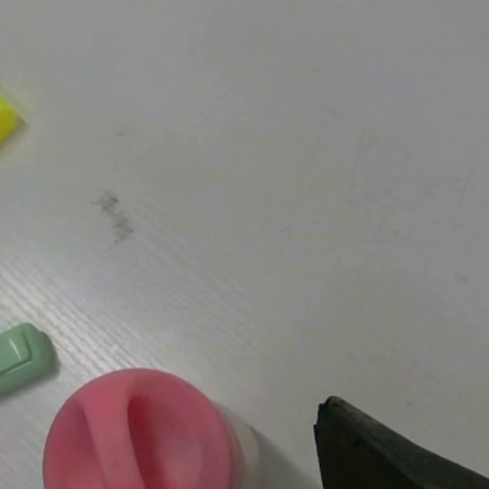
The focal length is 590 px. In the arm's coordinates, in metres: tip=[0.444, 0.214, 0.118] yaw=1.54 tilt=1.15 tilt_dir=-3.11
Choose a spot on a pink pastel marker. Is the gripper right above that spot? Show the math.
Pink pastel marker: pixel (141, 465)
Spot straight below the gripper: (153, 408)
Error right in the image ≈ 0.003 m
Error up in the image ≈ -0.016 m
Image right, in the arm's axes = (cos(yaw), sin(yaw)) = (cos(1.54), sin(1.54)) = (0.031, 1.000)
Image up, in the arm's axes = (-sin(yaw), cos(yaw)) = (-1.000, 0.031)
Move = error right × image right + error up × image up = 0.003 × (0.031, 1.000) + (-0.016) × (-1.000, 0.031) = (0.016, 0.003) m
New position = tip + move = (0.444, 0.214) + (0.016, 0.003) = (0.460, 0.217) m
Distance to move = √(0.016² + 0.003²) = 0.016 m
Lined up (within 0.02 m)? 0.016 < 0.02, so yes
